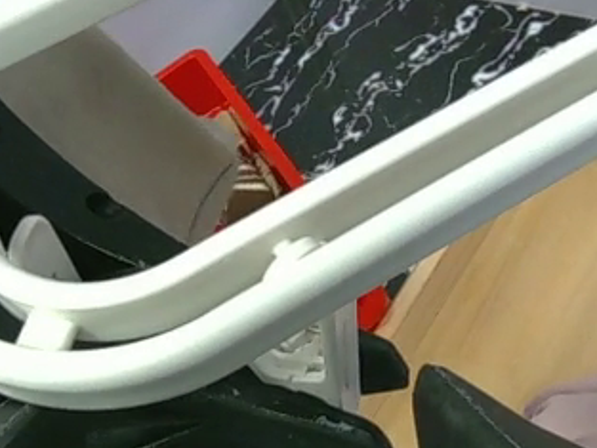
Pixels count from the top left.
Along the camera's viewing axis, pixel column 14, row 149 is 171 mm out.
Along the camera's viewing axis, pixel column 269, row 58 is 924 mm out.
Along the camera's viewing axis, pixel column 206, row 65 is 822 mm out.
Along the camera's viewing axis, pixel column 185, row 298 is 115 mm out.
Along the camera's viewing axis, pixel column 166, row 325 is 116 mm out.
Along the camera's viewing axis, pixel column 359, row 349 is 167 mm out.
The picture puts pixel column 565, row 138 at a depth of 119 mm.
